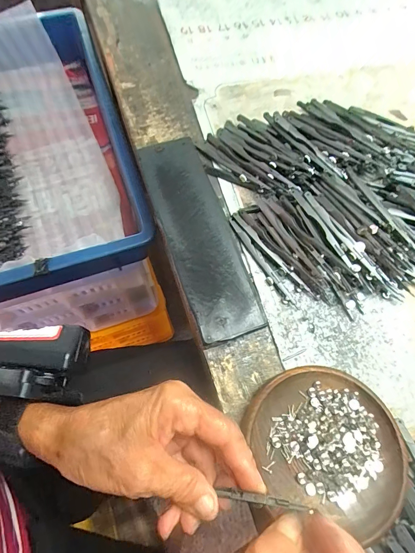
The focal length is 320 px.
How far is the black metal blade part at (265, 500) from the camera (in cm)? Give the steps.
Opposite edges: (215, 492), (314, 509)
Actual size ~ 5.8 cm
Size in pixels = sqrt((314 - 215)**2 + (509 - 492)**2) = 100 px
Distance from the camera = focal length * actual size / size in pixels = 320 * 5.8 / 100 = 18.6 cm
